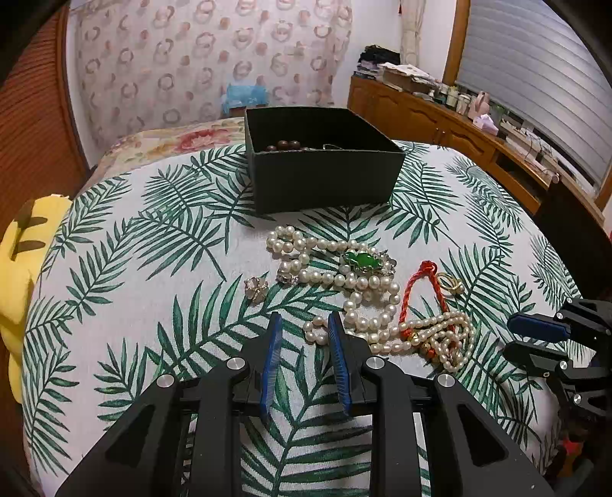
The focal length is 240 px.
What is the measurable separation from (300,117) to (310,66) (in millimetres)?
1948

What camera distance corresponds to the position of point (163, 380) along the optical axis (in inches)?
2.48

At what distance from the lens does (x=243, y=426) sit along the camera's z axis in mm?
94

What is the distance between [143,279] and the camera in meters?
0.140

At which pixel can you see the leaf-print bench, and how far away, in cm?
(153, 267), 14.8 cm

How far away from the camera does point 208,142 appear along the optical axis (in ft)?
2.970

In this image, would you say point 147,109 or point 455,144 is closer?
point 455,144

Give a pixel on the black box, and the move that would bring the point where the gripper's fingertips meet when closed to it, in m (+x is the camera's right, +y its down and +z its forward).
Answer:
(321, 179), offset (0.013, -0.098, 0.045)

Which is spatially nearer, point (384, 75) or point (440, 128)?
point (440, 128)

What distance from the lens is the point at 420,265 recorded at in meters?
0.168

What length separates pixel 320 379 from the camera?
0.376 feet

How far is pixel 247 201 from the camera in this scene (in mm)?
200

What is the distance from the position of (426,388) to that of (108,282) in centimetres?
20.9

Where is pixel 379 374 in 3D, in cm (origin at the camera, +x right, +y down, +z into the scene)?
(2.5, 3.9, 7.1)

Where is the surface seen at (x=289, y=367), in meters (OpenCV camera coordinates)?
(-0.009, 0.058, 0.118)

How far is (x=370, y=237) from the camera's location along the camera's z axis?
18.5 centimetres

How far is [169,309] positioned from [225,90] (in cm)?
203.7

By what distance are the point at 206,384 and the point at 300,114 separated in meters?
0.271

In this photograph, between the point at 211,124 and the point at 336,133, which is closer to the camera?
the point at 336,133
